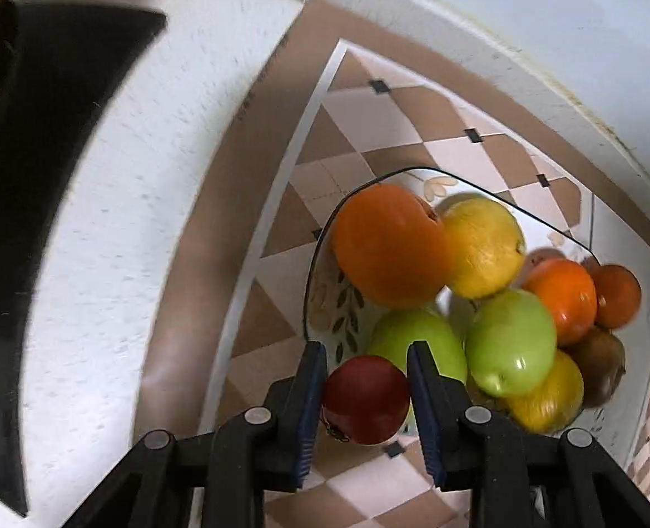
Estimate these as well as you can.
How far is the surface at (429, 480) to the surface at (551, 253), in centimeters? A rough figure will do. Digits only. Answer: 21
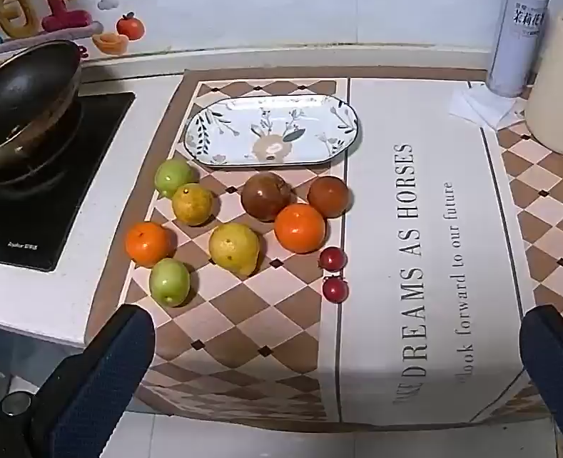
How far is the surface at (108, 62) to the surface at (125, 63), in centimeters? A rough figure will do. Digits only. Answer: 5
